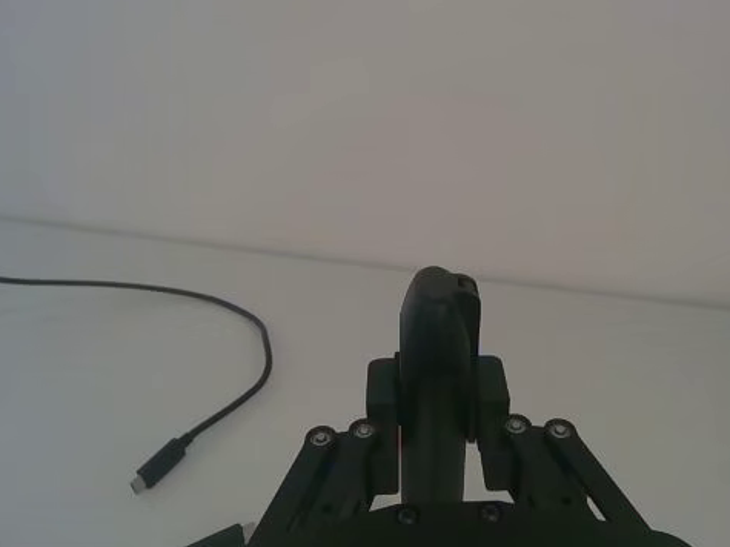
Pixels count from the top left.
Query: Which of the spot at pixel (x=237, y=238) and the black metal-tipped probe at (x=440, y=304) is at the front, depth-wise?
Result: I'd say the black metal-tipped probe at (x=440, y=304).
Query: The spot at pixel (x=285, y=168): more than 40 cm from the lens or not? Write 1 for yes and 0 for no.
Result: 1
